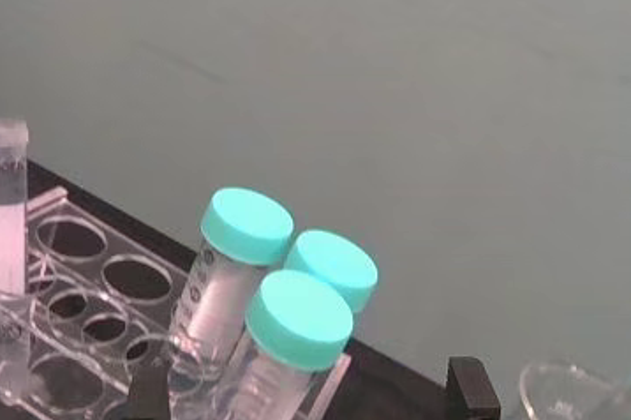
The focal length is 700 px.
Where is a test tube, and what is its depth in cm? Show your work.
Location: (0, 233)
Endpoints: (1, 118), (7, 402)
Apparent span = sqrt((7 - 1)**2 + (402 - 118)**2) = 284 px
Actual span ~ 10.7 cm
Depth = focal length * actual span / apparent span = 700 * 10.7 / 284 = 26.4 cm
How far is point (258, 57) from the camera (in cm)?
77.5
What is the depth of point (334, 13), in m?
0.731
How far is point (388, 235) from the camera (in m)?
0.788
